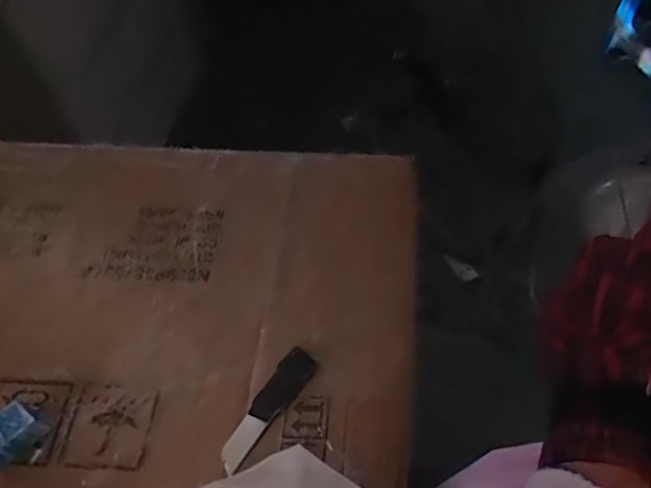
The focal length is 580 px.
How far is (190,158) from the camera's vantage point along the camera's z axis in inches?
22.81

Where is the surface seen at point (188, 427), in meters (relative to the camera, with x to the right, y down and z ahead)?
(-0.101, 0.136, 0.430)

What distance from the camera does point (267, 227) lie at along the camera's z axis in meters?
0.522

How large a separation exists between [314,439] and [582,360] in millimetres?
214

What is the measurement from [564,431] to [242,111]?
5.747 ft

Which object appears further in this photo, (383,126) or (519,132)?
(383,126)

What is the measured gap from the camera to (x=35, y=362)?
480 millimetres

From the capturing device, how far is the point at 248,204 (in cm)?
54.5

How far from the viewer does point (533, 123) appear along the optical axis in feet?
4.557

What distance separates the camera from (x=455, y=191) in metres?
1.527

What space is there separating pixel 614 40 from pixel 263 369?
1.885 m

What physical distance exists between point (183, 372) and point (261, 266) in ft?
0.352

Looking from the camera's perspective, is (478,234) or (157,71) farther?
(157,71)

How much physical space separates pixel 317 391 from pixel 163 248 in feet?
0.639

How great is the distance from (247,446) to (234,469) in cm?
1.8

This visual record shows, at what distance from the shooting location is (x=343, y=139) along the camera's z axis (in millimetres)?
1767

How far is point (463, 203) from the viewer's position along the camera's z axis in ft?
5.091

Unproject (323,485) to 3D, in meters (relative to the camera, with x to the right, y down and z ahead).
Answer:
(-0.001, 0.163, 0.379)

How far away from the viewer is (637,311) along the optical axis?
0.876 feet

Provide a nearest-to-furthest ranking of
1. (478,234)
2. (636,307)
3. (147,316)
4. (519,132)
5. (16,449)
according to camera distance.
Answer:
1. (636,307)
2. (16,449)
3. (147,316)
4. (519,132)
5. (478,234)

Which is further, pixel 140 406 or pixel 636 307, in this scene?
pixel 140 406

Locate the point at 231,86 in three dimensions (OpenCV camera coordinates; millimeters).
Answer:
(-277, -470, 1837)

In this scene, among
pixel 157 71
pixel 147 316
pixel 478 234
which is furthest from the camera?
pixel 157 71
